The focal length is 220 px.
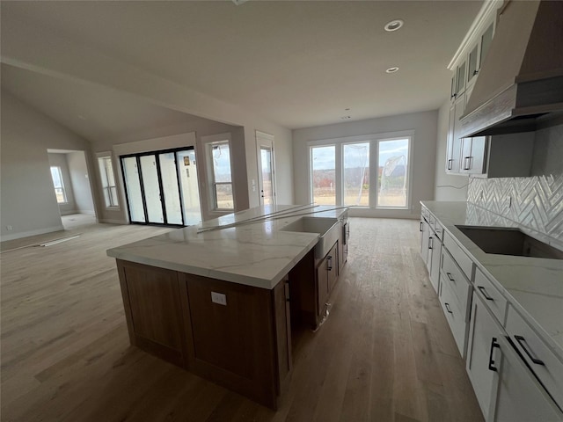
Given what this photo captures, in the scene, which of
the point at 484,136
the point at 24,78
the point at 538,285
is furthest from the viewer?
the point at 24,78

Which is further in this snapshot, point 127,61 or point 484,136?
point 127,61

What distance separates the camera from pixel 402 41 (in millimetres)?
2414

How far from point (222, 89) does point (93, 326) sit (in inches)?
137

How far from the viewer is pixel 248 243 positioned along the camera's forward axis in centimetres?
165

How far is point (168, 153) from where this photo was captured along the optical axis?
20.1 ft

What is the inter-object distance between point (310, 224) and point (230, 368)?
5.23 feet

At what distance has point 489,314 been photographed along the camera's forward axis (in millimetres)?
1091

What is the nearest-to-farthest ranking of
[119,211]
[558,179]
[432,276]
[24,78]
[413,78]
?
[558,179], [432,276], [413,78], [24,78], [119,211]

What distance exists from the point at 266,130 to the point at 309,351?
16.2 ft

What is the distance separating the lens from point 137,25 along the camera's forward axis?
2057 mm

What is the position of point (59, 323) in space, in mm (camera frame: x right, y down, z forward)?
(-2181, 1110, 2201)

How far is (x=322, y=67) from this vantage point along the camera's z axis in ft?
9.64

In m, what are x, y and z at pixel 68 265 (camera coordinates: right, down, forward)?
(-3.55, 0.90, 3.73)

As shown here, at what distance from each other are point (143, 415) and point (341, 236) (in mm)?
2291

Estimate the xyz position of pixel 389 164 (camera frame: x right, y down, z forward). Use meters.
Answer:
(2.89, -1.24, 6.01)

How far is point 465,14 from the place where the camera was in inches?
79.7

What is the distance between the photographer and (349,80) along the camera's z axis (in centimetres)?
338

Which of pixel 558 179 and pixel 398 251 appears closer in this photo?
pixel 558 179

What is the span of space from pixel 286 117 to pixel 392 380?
5.26 meters

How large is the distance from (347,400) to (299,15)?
2.95 metres

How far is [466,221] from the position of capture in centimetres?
204

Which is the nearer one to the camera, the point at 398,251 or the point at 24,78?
the point at 398,251
